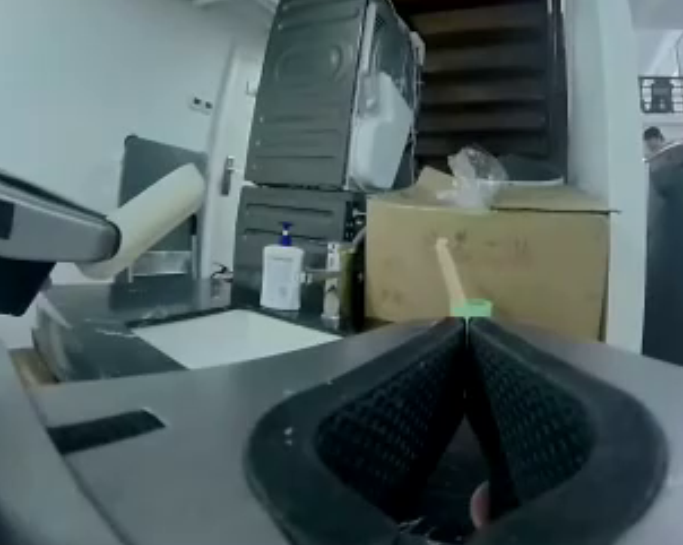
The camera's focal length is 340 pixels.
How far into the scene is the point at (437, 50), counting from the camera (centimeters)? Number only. 191.7
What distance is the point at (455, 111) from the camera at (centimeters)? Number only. 228.4
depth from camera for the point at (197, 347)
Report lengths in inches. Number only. 26.8
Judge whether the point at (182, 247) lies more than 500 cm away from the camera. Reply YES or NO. NO
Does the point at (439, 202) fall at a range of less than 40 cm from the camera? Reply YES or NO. NO
